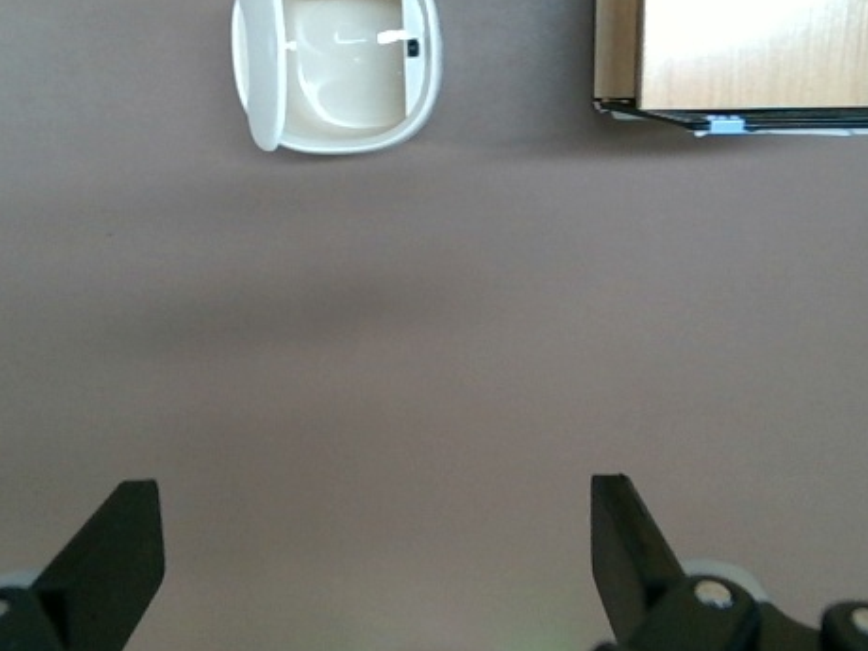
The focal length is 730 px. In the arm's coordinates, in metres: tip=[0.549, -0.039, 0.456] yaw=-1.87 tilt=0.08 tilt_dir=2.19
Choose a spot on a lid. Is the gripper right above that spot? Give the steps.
Lid: at (253, 44)
Spot straight below the gripper: (447, 176)
Offset right in the picture ~ -0.117 m
Offset up in the picture ~ 0.105 m
Picture right, in the arm's axes = (cos(yaw), sin(yaw)) = (cos(-1.87), sin(-1.87)) = (-0.295, -0.956)
Picture up, in the arm's axes = (-sin(yaw), cos(yaw)) = (0.956, -0.295)
Move = offset right * picture right + offset up * picture up = -0.117 * (-0.295, -0.956) + 0.105 * (0.956, -0.295) = (0.135, 0.081) m
Target = tip + move = (0.549, -0.039) + (0.135, 0.081) = (0.684, 0.042) m
Distance to move = sqrt(0.135**2 + 0.081**2) = 0.157 m
Lined up (within 0.02 m)? 0.157 >= 0.02, so no
